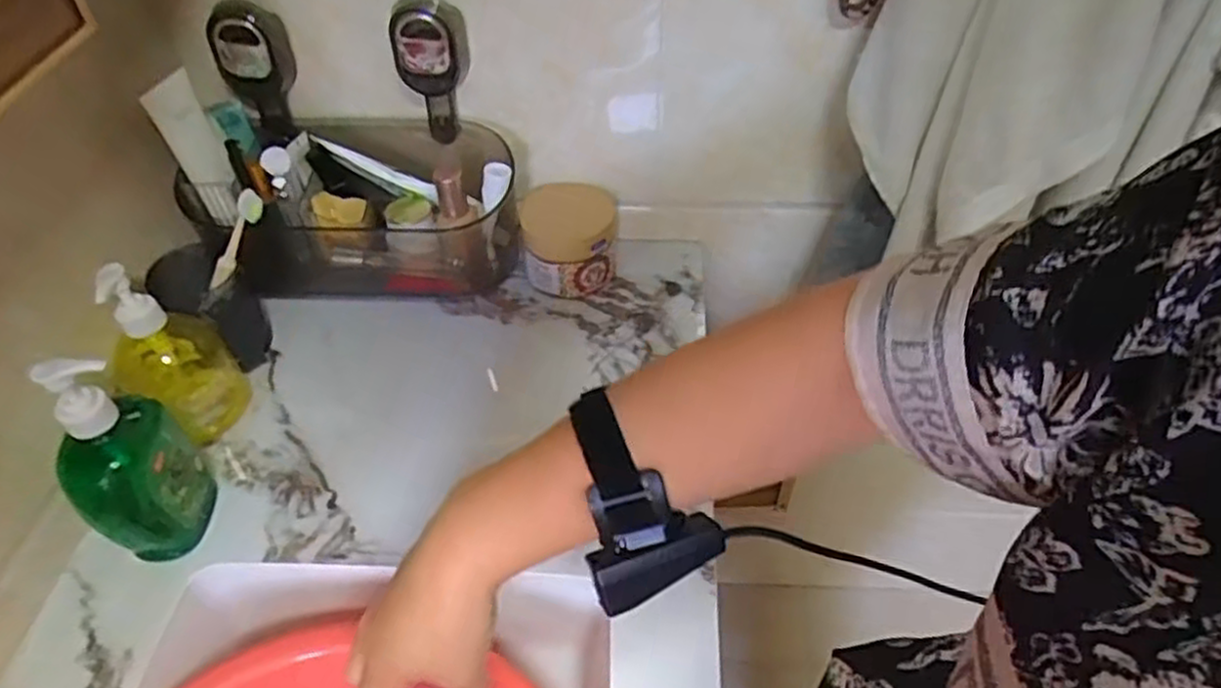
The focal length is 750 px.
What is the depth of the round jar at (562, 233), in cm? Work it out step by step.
Opposite edges: (568, 181), (568, 298)
True span ≈ 12.2 cm
Span in pixels = 298 − 181 = 117 px
Distance from the camera = focal length × true span / span in pixels = 750 × 12.2 / 117 = 78.2 cm
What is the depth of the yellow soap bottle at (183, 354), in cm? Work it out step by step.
Opposite edges: (95, 301), (250, 404)
True span ≈ 15.5 cm
Span in pixels = √((250 − 95)² + (404 − 301)²) = 186 px
Distance from the camera = focal length × true span / span in pixels = 750 × 15.5 / 186 = 62.5 cm
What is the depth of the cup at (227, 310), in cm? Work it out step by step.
Opposite edges: (164, 254), (268, 360)
True span ≈ 13.8 cm
Span in pixels = √((268 − 164)² + (360 − 254)²) = 148 px
Distance from the camera = focal length × true span / span in pixels = 750 × 13.8 / 148 = 69.9 cm
